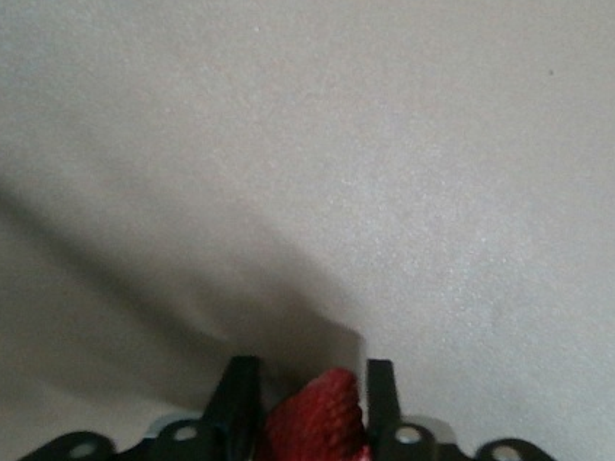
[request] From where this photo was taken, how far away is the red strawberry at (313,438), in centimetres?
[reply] 13.9 centimetres
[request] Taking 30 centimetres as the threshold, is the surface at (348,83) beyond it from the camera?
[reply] no
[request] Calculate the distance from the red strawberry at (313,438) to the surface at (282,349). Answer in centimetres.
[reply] 2.6 centimetres
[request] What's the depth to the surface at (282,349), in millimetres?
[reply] 156 millimetres
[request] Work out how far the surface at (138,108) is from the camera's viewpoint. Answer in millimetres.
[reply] 137 millimetres
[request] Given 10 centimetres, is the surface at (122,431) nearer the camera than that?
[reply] no
